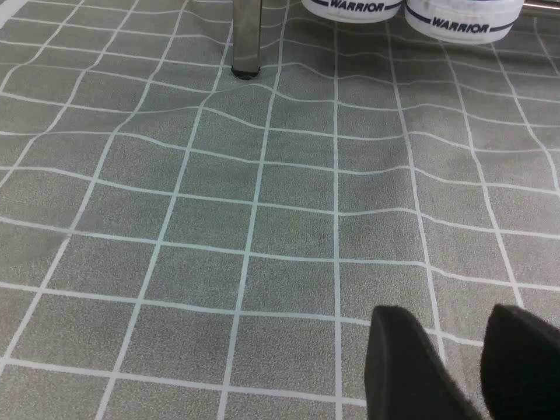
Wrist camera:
The shelf leg seen at (246, 35) lies at roughly 384 millimetres from the camera.
The surface at (552, 162) lies at roughly 365 millimetres from the camera.
The surface at (2, 235) lies at roughly 271 millimetres from the camera.
The surface at (76, 185) lies at roughly 304 millimetres from the camera.
The surface at (499, 296) lies at roughly 279 millimetres from the camera.
